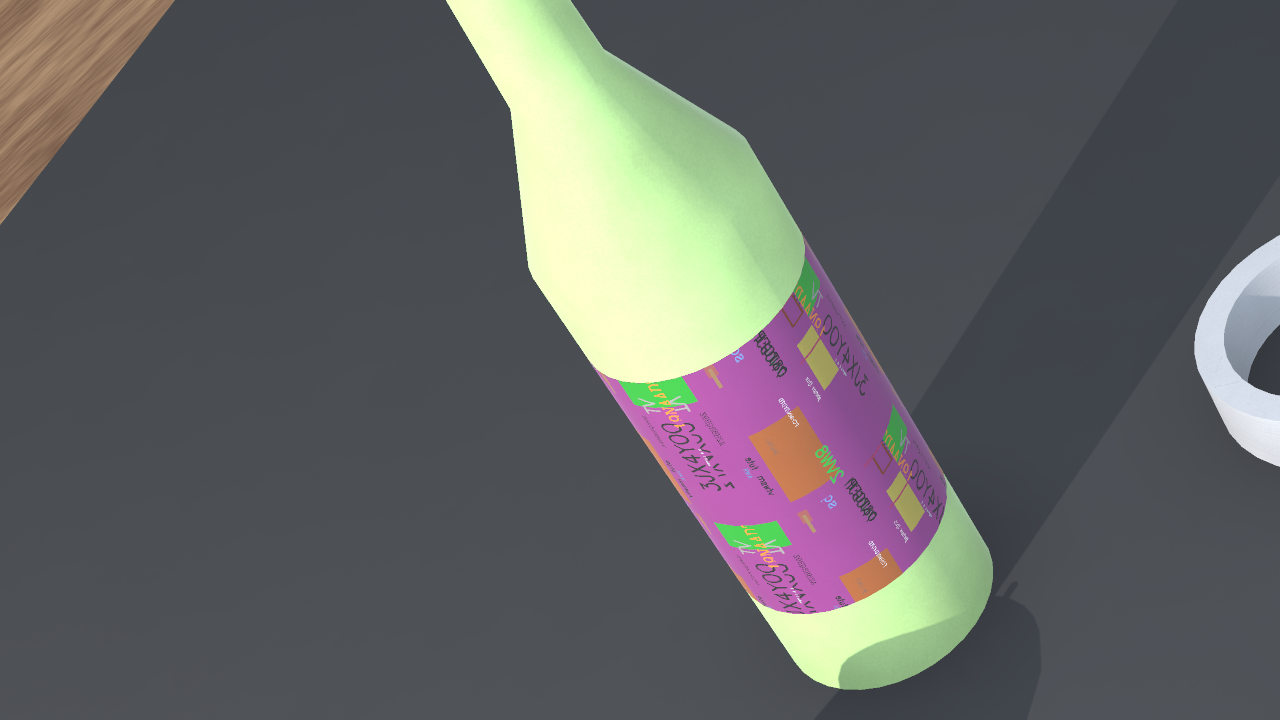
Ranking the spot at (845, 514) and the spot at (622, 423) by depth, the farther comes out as the spot at (622, 423).
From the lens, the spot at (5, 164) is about 118 in away.
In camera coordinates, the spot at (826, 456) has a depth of 32 in.
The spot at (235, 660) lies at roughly 42 in from the camera.
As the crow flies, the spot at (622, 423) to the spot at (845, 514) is 9 in.
